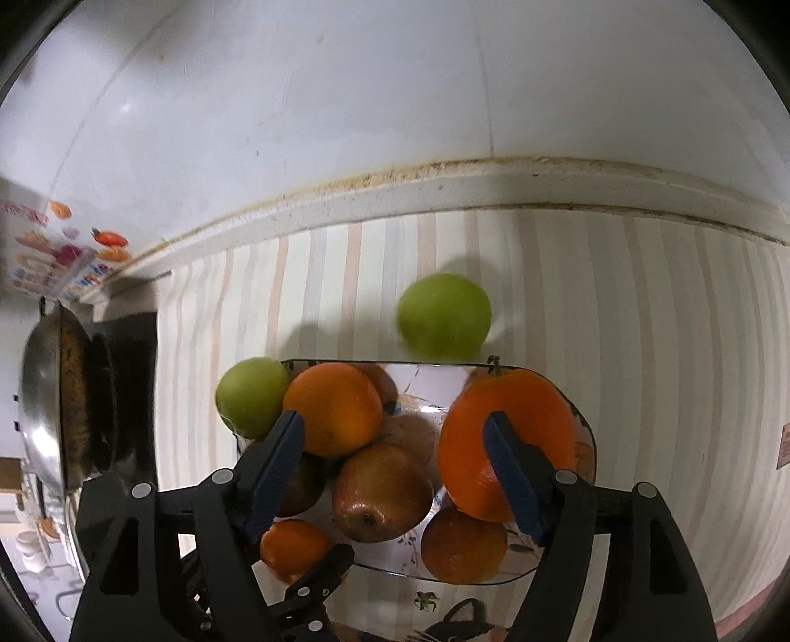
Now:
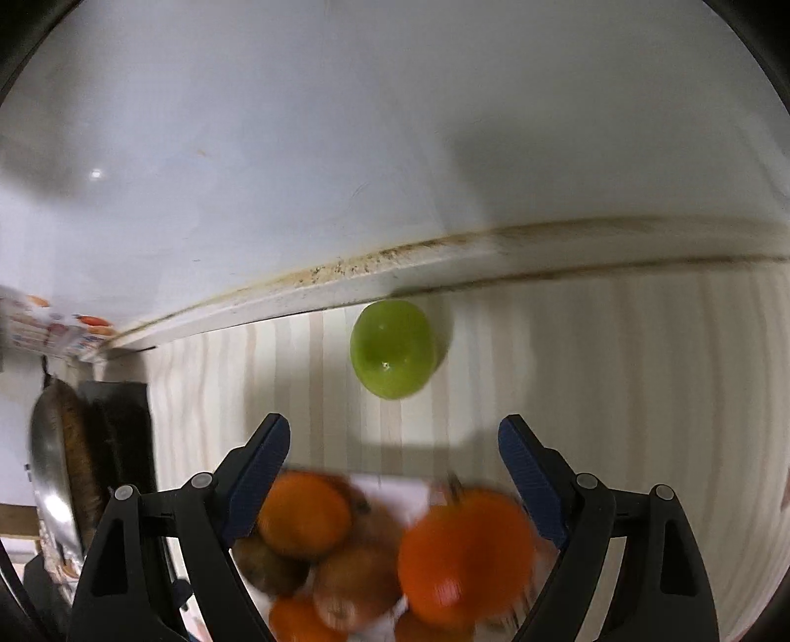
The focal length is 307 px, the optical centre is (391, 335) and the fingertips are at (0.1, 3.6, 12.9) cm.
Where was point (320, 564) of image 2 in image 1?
[346, 465]
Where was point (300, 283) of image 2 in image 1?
[351, 187]
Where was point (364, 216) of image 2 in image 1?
[427, 125]
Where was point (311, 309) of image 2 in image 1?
[351, 220]
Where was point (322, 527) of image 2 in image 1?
[350, 422]
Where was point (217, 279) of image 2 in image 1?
[271, 177]
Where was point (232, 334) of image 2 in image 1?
[262, 247]
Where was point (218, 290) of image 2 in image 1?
[260, 196]
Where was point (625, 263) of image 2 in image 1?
[633, 207]
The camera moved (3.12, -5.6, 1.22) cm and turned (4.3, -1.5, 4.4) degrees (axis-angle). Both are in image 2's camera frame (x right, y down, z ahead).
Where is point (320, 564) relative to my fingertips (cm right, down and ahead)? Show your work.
In image 1: (346, 465)
Lens distortion: too large to triangulate
Depth ≈ 16.4 cm
Right of the camera ≈ -4.9 cm
Down from the camera ≈ 15.9 cm
From the fingertips = (right, down, depth) - fingertips = (-4.9, 15.9, 16.4) - (0.1, 3.6, 12.9) = (-5.0, 12.3, 3.5) cm
If I closed now, would that point be between the fingertips? no
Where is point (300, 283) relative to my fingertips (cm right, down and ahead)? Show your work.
In image 1: (351, 187)
Lens distortion: too large to triangulate
Depth ≈ 21.3 cm
Right of the camera ≈ -6.5 cm
Down from the camera ≈ -3.7 cm
From the fingertips = (right, down, depth) - fingertips = (-6.5, -3.7, 21.3) - (0.1, 3.6, 12.9) = (-6.6, -7.3, 8.4) cm
If I closed now, would that point be between the fingertips? no
